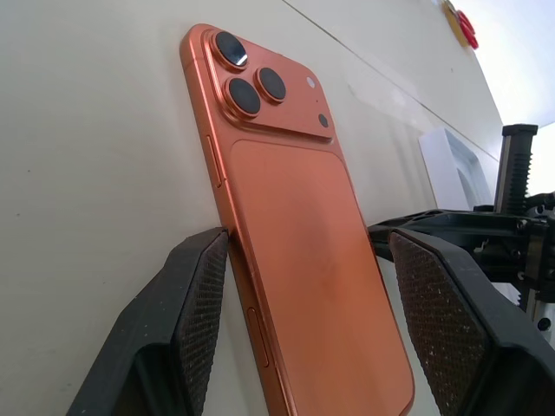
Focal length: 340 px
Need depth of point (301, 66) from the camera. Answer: From the viewpoint of this photo, point (301, 66) is 15.9 centimetres away.
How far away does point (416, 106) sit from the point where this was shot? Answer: The z-distance from the camera to point (416, 106) is 32.5 centimetres.
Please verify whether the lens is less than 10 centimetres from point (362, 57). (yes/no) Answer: No
